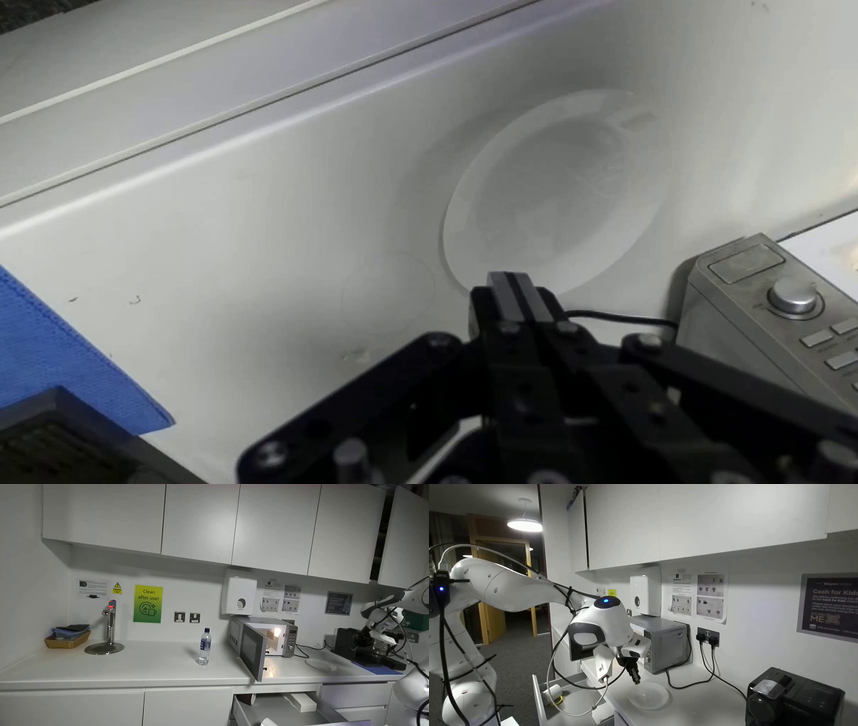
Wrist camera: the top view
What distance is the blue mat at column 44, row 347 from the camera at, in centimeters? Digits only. 32.3
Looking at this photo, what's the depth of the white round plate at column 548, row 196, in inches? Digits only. 14.8
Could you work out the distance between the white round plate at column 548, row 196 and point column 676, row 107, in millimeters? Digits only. 114
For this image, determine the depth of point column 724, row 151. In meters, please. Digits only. 0.415
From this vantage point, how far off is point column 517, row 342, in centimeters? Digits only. 11.9
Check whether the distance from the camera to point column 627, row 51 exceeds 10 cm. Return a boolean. True
